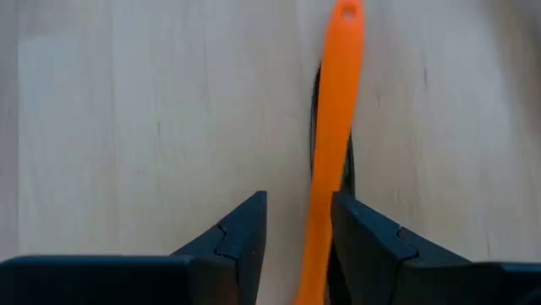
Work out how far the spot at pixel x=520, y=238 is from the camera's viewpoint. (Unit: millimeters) ~120 mm
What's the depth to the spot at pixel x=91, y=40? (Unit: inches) ~5.3 in
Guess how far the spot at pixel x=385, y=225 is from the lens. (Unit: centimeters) ~7.5 cm
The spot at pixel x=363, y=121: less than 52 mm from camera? No
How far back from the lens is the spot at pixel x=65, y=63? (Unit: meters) ~0.133 m
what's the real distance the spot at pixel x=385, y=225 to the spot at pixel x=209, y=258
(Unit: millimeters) ~48 mm
